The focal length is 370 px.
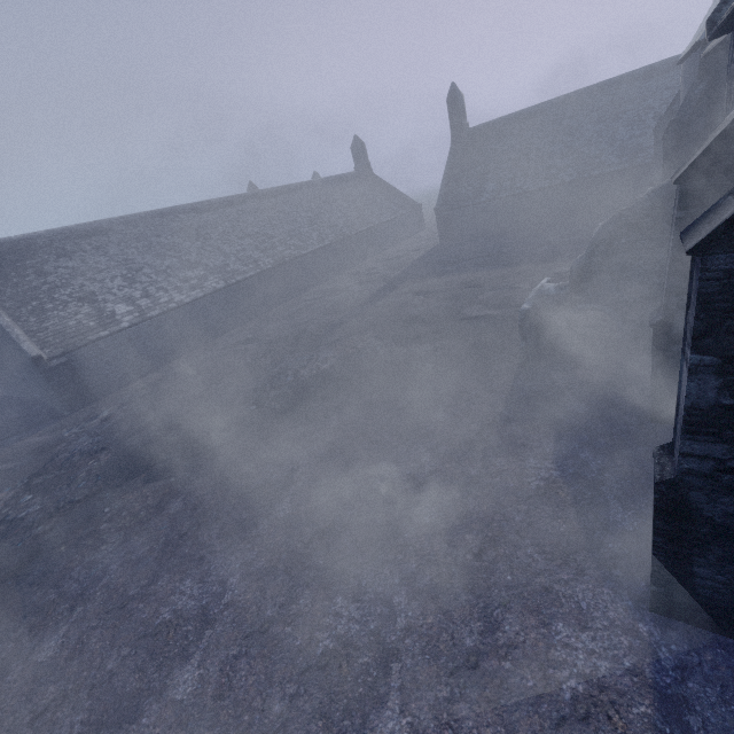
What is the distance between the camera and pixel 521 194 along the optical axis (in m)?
30.8

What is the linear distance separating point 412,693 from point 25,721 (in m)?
6.13

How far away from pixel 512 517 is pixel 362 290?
2146 cm

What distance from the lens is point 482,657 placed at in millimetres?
4926

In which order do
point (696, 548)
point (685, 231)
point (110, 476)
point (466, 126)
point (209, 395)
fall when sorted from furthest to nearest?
point (466, 126) → point (209, 395) → point (110, 476) → point (696, 548) → point (685, 231)

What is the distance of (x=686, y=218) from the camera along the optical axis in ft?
19.7

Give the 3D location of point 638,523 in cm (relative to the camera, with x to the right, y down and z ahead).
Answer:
(443, 256, 600)

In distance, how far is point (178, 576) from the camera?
7516 millimetres

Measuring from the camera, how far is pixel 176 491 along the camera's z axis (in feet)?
33.5

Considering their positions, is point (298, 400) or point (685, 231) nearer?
point (685, 231)

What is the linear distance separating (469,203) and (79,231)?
98.6 ft

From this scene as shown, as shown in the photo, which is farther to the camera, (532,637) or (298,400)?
(298,400)

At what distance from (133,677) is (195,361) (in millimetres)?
17341

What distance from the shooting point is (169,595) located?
714 centimetres

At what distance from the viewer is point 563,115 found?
30.7 meters

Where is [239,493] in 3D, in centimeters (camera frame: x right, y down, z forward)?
(-327, 324, 939)

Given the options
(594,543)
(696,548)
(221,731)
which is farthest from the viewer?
(594,543)

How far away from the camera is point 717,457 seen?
3.54m

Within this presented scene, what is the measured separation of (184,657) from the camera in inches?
235

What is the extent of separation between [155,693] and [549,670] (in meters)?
5.74

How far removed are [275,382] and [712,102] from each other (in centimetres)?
1954

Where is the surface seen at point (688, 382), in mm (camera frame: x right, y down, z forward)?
(2940, 141, 3354)

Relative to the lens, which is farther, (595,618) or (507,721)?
(595,618)
